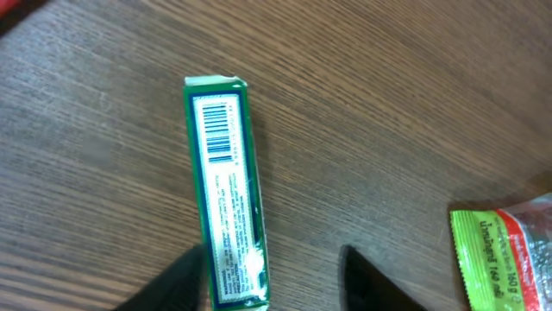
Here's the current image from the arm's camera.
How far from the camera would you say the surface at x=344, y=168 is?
16 cm
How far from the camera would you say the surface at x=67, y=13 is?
12 cm
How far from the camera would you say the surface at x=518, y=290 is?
17 cm
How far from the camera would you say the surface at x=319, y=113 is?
16 cm
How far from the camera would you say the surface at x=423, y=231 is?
18 cm
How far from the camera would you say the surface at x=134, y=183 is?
13 cm
